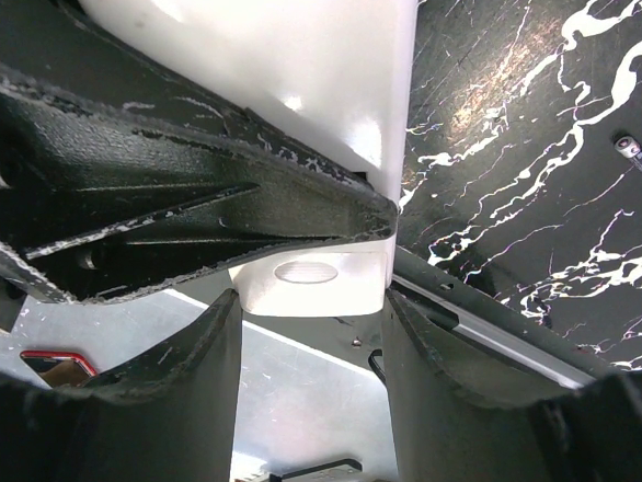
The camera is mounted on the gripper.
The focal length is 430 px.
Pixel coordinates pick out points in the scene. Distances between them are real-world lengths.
The spot at pixel <182, 72> lies at a distance from the spot at pixel <301, 16> of about 0.9in.
The range from the camera to the spot at pixel <178, 96> is 2.8in.
In this photo, of the spot at pixel <339, 178> and the spot at pixel <301, 16>, the more distant one is the spot at pixel <339, 178>.
The distance from the camera to the spot at pixel <188, 426> is 3.0in.
